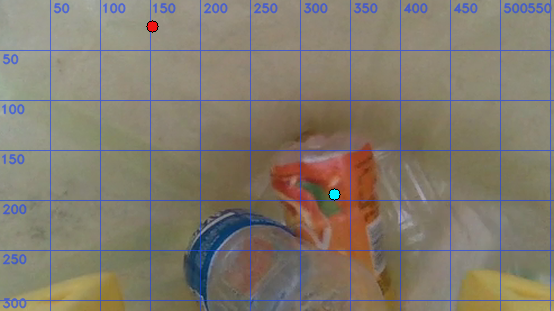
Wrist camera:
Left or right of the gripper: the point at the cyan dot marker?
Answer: Right, judging by the image.
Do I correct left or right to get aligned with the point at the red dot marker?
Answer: From what I can see, left.
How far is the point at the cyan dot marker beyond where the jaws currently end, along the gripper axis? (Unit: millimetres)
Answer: Still 136 millimeters.
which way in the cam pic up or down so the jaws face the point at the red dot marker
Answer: That's a move up.
